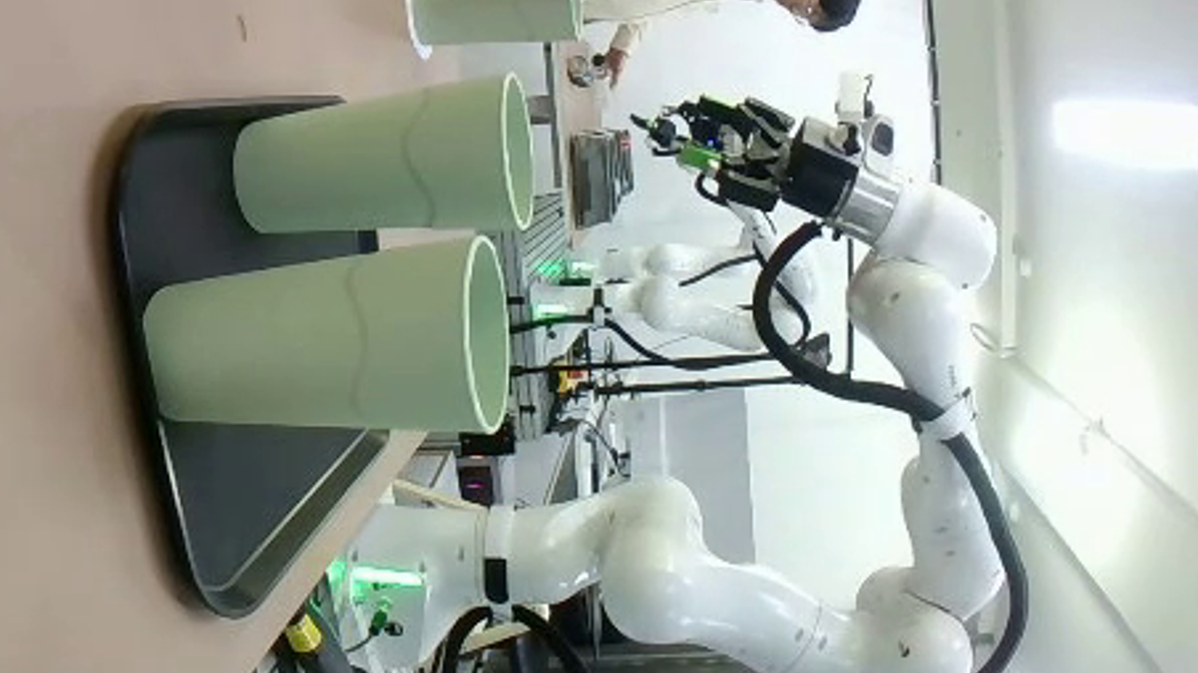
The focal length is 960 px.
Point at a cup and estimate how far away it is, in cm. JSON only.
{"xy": [390, 337], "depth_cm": 37.8}
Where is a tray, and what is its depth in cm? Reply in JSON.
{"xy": [250, 494], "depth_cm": 51.5}
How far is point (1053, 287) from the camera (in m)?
3.444
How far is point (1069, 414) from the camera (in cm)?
335.2
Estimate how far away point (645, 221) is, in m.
3.437
